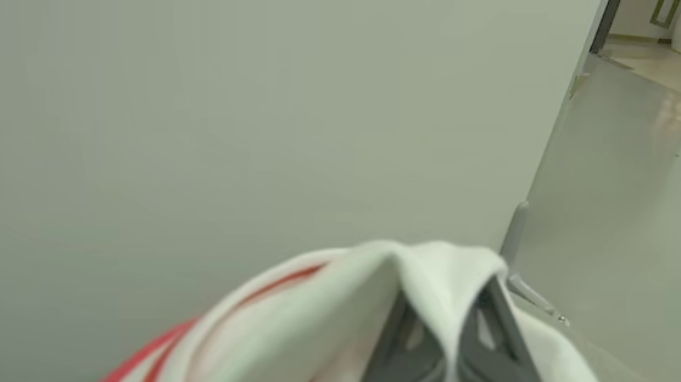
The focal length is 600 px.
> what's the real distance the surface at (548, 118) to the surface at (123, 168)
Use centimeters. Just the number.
71.2
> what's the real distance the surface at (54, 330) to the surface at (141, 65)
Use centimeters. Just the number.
28.9
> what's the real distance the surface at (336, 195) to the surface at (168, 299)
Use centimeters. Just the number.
24.6
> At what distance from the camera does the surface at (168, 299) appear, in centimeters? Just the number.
71.3
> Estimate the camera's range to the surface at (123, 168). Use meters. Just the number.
0.612
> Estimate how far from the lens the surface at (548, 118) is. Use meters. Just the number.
1.021
